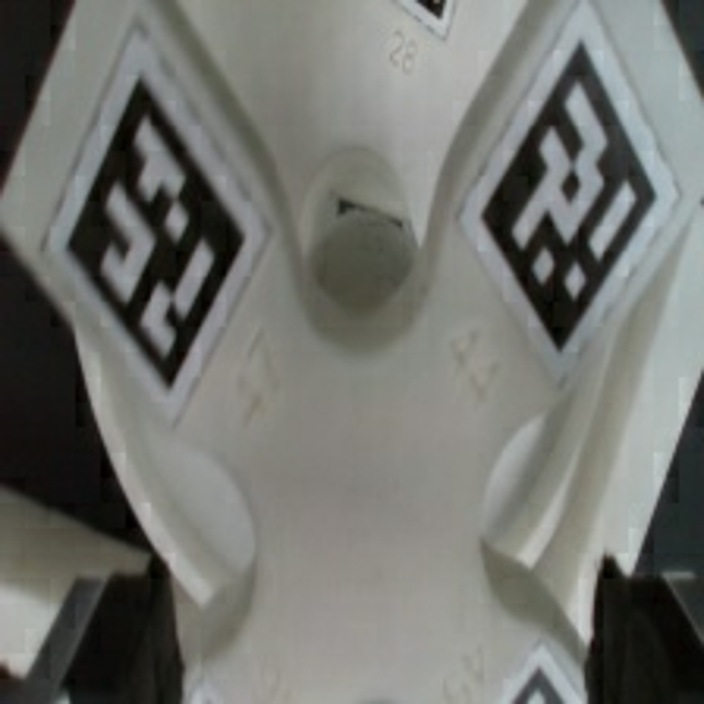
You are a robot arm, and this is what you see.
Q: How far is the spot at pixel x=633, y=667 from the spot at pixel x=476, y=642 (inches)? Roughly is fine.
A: 1 inch
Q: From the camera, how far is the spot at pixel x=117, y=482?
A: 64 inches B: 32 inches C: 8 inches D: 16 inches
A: C: 8 inches
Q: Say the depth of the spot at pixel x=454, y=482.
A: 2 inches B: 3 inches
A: B: 3 inches
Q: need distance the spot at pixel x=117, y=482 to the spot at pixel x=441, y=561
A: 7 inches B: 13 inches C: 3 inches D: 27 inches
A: A: 7 inches
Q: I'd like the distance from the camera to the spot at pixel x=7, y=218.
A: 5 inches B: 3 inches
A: B: 3 inches
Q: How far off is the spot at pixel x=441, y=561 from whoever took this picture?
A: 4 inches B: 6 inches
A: A: 4 inches
